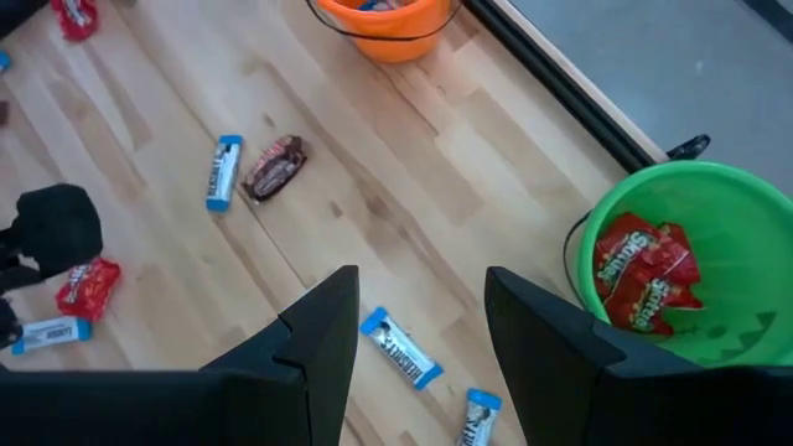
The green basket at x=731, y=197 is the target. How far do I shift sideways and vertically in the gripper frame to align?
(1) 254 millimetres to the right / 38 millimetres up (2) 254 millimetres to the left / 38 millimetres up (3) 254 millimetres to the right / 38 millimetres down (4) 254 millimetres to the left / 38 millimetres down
3
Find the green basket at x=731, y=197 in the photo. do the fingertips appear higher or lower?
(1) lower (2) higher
1
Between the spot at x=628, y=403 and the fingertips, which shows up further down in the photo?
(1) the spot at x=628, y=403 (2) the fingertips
1
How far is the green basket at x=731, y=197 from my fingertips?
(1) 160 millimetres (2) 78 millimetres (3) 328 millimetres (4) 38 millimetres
3
